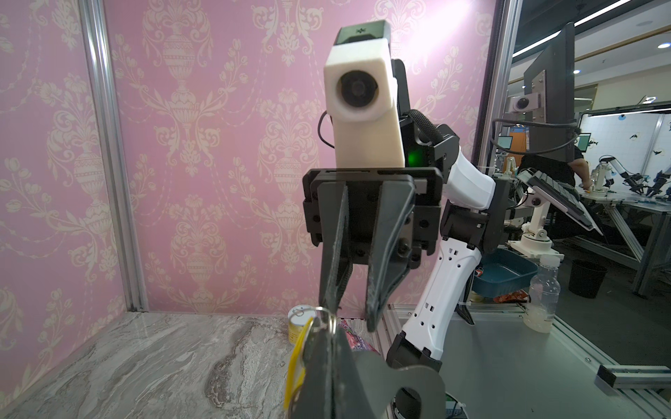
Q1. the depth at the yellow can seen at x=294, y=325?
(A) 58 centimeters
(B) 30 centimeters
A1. A

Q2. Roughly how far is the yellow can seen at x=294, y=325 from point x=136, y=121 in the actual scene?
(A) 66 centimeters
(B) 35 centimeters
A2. A

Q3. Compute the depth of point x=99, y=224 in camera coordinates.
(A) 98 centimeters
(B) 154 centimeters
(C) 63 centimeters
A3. C

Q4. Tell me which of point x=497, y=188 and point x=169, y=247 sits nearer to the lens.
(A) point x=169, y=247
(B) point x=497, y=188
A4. B

